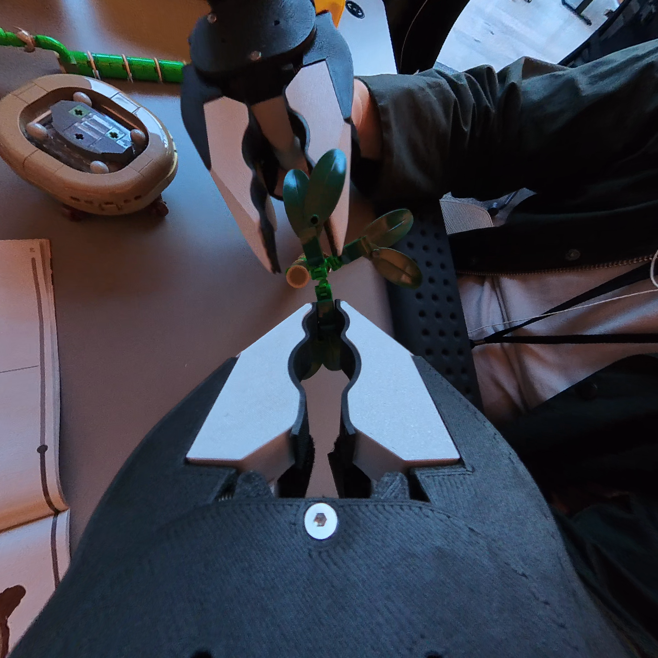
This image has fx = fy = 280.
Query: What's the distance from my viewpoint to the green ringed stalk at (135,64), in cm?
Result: 25.7 cm
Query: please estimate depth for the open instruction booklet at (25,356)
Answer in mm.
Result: 187 mm
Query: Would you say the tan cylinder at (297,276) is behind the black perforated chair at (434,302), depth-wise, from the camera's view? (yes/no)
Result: no
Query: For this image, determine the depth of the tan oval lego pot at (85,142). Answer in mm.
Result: 188 mm
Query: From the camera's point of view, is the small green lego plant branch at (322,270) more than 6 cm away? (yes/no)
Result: yes
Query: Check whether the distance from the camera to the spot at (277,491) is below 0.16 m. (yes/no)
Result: no
